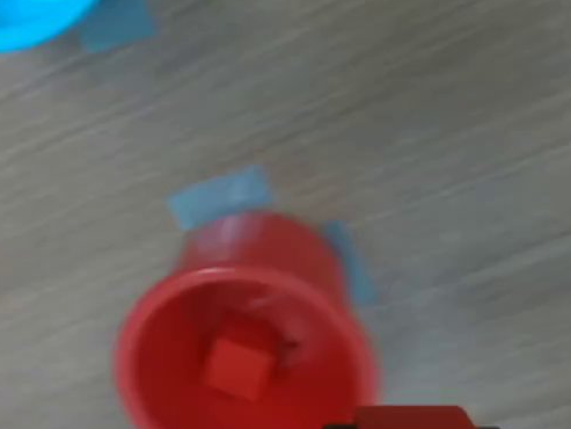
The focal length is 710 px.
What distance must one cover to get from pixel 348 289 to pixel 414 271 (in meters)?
0.030

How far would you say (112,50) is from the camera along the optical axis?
0.288 metres

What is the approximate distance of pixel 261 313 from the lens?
0.323m

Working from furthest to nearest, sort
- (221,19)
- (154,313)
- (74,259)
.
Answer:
(74,259) > (221,19) > (154,313)

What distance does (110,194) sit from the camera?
1.022ft

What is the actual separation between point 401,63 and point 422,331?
0.403 feet

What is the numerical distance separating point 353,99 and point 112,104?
0.329 ft

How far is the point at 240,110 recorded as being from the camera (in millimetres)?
293

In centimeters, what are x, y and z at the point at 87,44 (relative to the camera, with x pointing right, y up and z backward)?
(-8.0, 6.9, -28.8)

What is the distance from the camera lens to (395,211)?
1.003 ft

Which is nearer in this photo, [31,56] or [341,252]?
[31,56]

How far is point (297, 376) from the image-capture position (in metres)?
0.318

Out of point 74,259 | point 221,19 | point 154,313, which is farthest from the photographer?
point 74,259

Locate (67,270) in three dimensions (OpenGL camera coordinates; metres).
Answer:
(-0.101, -0.026, -0.327)

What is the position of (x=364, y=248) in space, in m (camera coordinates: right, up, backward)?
(0.035, -0.015, -0.313)

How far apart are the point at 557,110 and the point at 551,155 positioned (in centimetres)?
1.9

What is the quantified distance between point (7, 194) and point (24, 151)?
0.023m

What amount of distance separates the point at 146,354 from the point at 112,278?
2.70 inches

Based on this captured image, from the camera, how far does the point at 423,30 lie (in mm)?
277

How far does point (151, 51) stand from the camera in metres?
0.287

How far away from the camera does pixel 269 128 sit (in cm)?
29.5

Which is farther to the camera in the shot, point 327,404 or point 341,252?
point 341,252

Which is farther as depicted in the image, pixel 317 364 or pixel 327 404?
pixel 317 364
